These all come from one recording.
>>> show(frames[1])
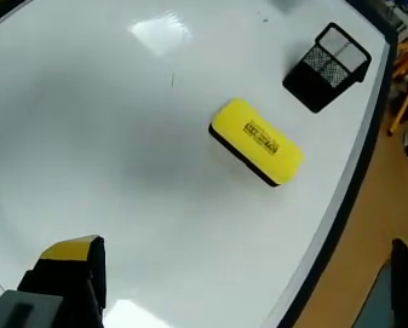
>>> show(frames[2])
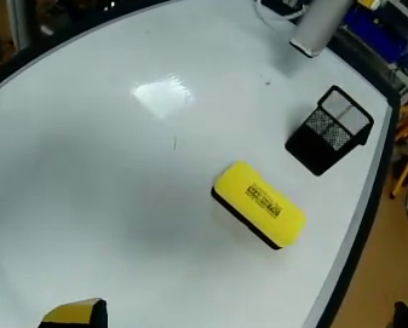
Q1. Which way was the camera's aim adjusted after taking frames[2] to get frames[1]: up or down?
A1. down

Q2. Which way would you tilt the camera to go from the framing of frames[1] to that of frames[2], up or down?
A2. up

